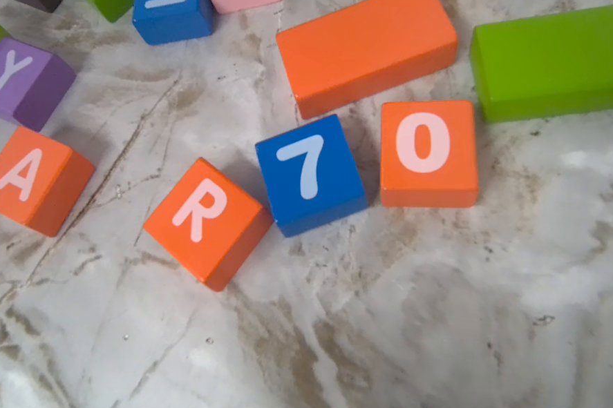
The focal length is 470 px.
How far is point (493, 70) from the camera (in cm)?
15.1
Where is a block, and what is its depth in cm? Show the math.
Position in the image: (596, 59)
Edge pixels: (573, 11), (588, 111)
Span in pixels = √((588 − 573)² + (111 − 11)²) = 101 px
Physical span ≈ 3.1 cm
Depth = focal length × physical span / span in pixels = 470 × 3.1 / 101 = 14.4 cm
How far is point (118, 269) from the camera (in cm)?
16.3
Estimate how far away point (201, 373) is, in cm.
14.5
